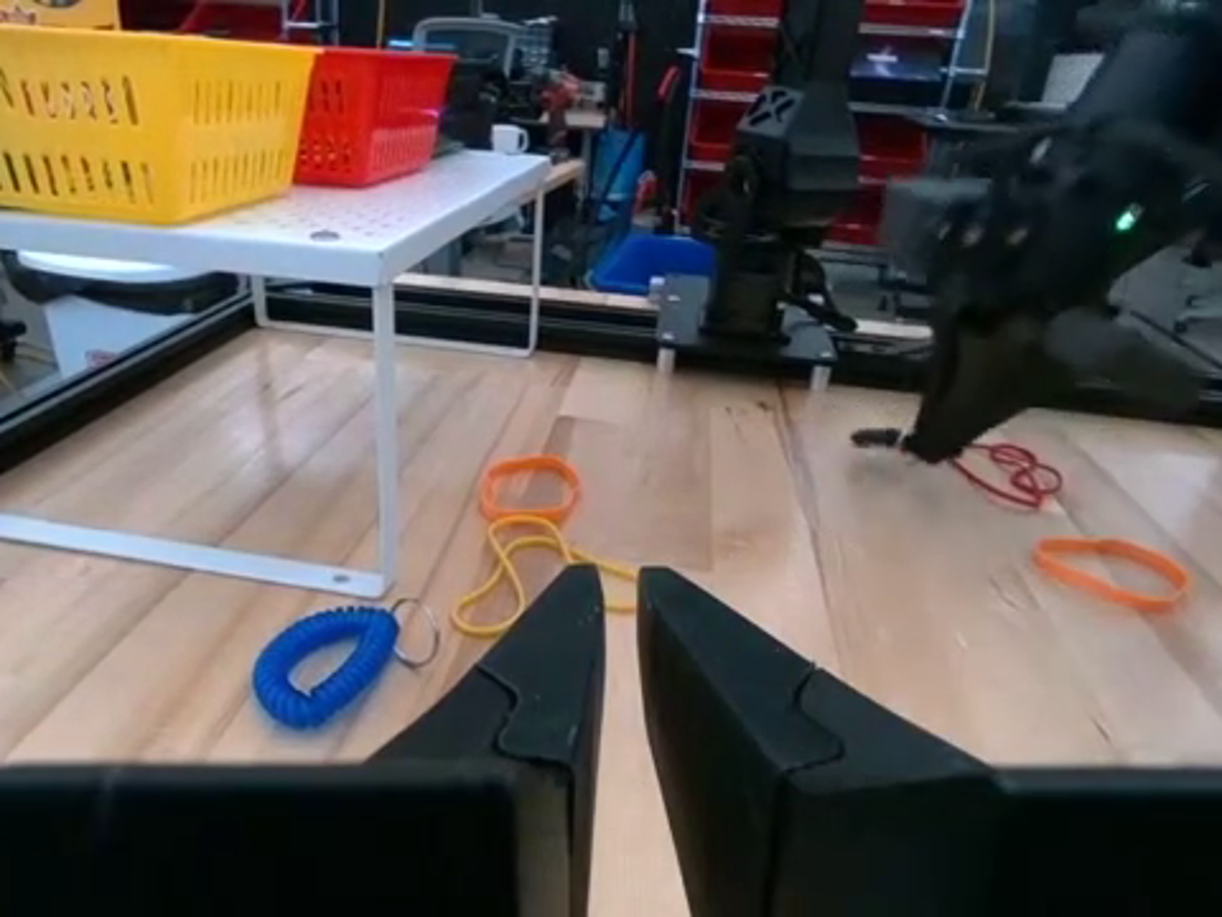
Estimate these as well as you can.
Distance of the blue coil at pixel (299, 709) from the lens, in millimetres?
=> 256
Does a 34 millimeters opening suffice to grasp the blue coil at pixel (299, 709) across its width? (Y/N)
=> N
